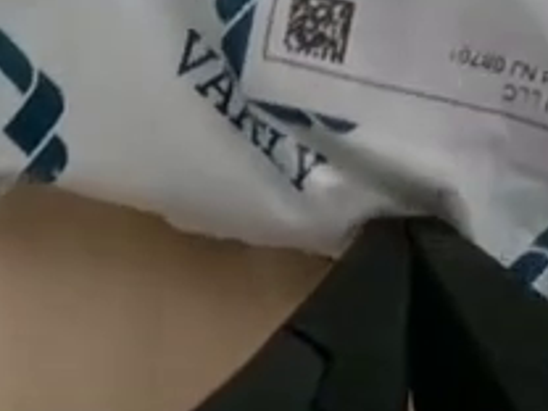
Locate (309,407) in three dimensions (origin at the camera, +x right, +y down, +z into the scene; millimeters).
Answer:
(3, 14, 62)

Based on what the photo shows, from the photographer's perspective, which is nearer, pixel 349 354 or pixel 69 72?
pixel 349 354

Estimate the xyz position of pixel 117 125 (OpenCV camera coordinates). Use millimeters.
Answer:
(-20, -10, 107)

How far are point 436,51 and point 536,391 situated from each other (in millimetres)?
52

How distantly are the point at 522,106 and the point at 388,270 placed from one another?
0.107 feet

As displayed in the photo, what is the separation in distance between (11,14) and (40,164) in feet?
0.063

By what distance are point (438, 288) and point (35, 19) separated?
5.9 cm

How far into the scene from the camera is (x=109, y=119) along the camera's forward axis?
10.7cm

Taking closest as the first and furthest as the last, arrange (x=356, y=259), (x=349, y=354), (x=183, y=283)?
(x=349, y=354) → (x=356, y=259) → (x=183, y=283)

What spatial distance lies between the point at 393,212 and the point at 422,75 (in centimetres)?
1.8

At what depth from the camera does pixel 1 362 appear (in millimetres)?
124

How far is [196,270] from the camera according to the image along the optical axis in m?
0.129

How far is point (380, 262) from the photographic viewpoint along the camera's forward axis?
9.1cm

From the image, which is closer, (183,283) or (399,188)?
(399,188)

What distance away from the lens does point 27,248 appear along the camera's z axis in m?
0.128

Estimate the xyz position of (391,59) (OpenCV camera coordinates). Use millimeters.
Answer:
(15, -18, 105)

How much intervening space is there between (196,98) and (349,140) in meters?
0.020

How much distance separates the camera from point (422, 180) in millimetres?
106

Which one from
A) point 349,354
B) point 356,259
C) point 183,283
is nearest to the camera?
point 349,354

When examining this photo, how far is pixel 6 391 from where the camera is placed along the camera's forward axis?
12.3 cm

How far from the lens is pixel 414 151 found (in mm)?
105

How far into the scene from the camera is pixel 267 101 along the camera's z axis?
0.344 feet

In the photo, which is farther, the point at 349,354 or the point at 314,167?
the point at 314,167
